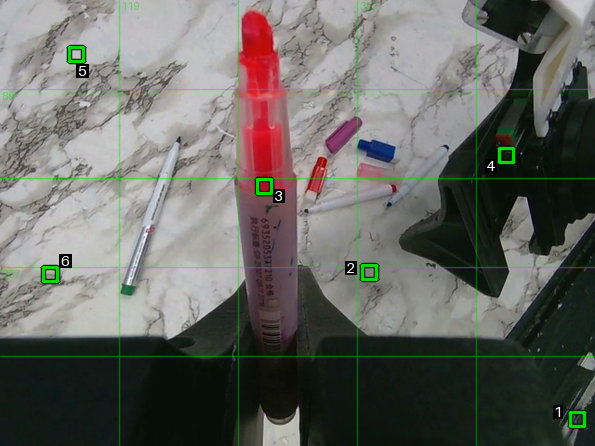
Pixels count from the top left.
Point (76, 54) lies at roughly 31.2 cm from the camera.
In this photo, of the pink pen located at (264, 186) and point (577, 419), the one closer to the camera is the pink pen located at (264, 186).
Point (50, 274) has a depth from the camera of 27.4 cm.
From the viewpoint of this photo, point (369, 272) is 31.4 cm away.
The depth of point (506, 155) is 17.0 cm.
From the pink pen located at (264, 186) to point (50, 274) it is 28.4 cm.
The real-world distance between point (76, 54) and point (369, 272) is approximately 31.6 cm.
